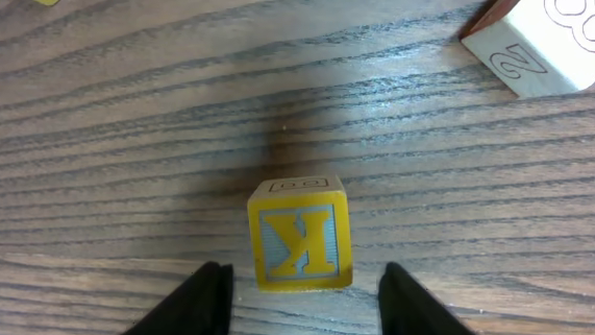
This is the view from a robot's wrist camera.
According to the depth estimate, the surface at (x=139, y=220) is 135 millimeters from the camera.
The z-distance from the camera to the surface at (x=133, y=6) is 124 millimeters.
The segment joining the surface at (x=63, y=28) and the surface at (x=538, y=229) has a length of 196 millimeters.
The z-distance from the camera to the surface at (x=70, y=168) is 133 millimeters.
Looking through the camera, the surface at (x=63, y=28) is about 126 millimeters away.
